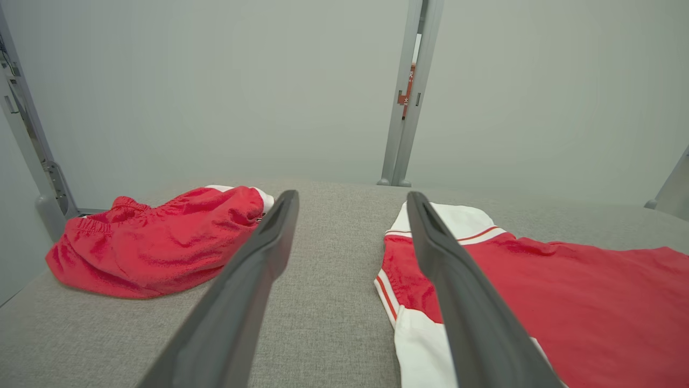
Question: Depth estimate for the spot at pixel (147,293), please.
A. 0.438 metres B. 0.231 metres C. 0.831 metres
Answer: B.

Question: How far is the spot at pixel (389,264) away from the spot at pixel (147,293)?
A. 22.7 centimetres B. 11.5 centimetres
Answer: A.

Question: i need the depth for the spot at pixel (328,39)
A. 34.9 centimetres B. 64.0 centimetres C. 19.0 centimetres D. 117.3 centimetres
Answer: B.

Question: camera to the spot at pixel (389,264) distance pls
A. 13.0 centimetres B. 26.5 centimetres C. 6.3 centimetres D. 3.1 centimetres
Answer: B.

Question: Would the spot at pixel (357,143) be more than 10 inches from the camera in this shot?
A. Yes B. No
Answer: A.

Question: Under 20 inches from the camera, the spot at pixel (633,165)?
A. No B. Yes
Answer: A.

